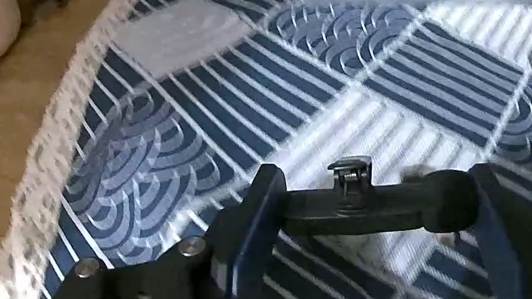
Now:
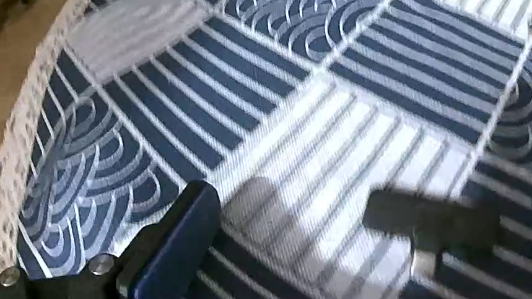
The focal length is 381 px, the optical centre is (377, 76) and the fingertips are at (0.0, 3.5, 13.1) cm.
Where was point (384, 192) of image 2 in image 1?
[411, 181]
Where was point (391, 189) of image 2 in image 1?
[417, 179]
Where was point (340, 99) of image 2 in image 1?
[372, 107]
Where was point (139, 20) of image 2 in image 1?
[185, 28]
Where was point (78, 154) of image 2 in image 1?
[137, 137]
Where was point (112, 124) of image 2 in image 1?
[169, 114]
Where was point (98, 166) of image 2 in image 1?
[160, 147]
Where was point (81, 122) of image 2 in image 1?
[138, 111]
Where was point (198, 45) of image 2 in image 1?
[245, 55]
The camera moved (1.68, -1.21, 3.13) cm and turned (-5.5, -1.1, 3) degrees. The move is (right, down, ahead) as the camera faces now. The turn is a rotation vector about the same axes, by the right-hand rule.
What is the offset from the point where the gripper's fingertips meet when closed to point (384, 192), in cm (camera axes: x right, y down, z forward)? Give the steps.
In image 1: (411, 181)
Lens distortion: small
Without the rotation = (411, 181) rotated by (5.5, 1.1, -3) degrees = (422, 141)
Parallax in y = 141 − 192 = -51 px
Pixels from centre = 141 − 76 = 65 px
Depth = (focal length × move down − pixels from centre × move ahead) / parallax = (381 × (-1.21) − 65 × 3.13) / (-51) = (-461.01 − 203.45) / (-51) = -664.46 / (-51) = 13.0 cm
Right of the camera = (x − centre x) × depth / focal length = (384 − 377) × 13.0 / 381 = 0.2 cm
Down from the camera = (y − centre y) × depth / focal length = (192 − 76) × 13.0 / 381 = 4.0 cm
Offset = (right, down, depth) − fingertips = (0.2, 4.0, 13.0) − (0.0, 3.5, 13.1) = (0.2, 0.5, -0.1) cm
Between the fingers? yes
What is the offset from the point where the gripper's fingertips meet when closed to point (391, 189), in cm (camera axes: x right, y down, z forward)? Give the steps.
In image 1: (417, 179)
Lens distortion: small
Without the rotation = (417, 179) rotated by (5.5, 1.1, -3) degrees = (428, 138)
Parallax in y = 138 − 189 = -51 px
Pixels from centre = 138 − 76 = 62 px
Depth = (focal length × move down − pixels from centre × move ahead) / parallax = (381 × (-1.21) − 62 × 3.13) / (-51) = (-461.01 − 194.06) / (-51) = -655.07 / (-51) = 12.8 cm
Right of the camera = (x − centre x) × depth / focal length = (391 − 377) × 12.8 / 381 = 0.5 cm
Down from the camera = (y − centre y) × depth / focal length = (189 − 76) × 12.8 / 381 = 3.8 cm
Offset = (right, down, depth) − fingertips = (0.5, 3.8, 12.8) − (0.0, 3.5, 13.1) = (0.5, 0.3, -0.3) cm
Between the fingers? yes
